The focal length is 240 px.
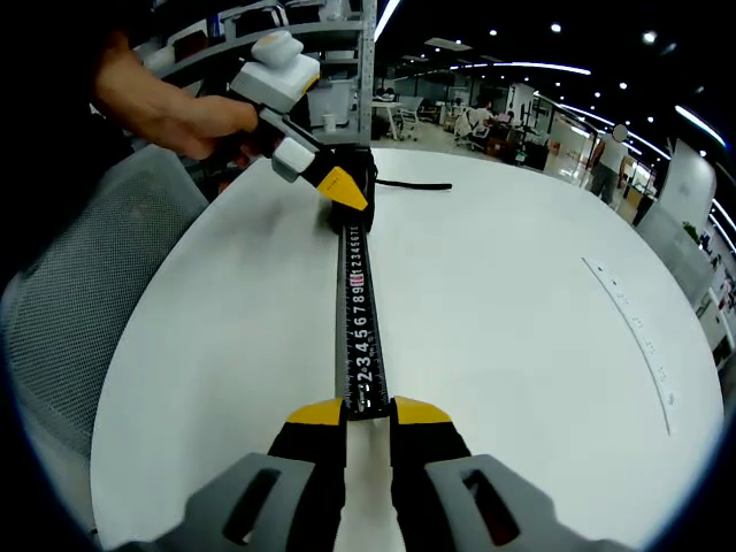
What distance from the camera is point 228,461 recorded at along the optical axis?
96 millimetres

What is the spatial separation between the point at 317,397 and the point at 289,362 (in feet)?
0.10

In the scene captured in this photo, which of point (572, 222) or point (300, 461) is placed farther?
point (572, 222)

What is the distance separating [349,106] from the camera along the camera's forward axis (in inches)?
39.18

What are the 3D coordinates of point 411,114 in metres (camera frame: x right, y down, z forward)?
(0.701, -3.129, 3.648)

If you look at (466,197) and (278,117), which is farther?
(466,197)

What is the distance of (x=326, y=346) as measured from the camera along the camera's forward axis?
0.16m

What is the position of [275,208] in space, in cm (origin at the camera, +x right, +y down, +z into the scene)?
(-13.2, -10.3, 30.0)

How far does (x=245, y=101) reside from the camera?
6.02 inches

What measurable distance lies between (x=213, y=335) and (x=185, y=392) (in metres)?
0.05

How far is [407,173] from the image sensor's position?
41.1 cm

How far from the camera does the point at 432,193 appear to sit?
0.35 metres

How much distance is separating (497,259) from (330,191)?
0.18m

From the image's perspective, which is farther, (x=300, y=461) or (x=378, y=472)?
(x=378, y=472)

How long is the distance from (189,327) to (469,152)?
462.4 cm

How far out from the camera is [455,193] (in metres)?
0.36

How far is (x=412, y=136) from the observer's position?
12.683ft

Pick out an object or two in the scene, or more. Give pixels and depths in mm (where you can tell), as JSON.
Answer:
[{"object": "blade", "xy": [358, 316], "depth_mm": 160}, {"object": "case", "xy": [359, 175], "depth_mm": 220}, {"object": "grey mesh chair", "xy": [86, 334]}]
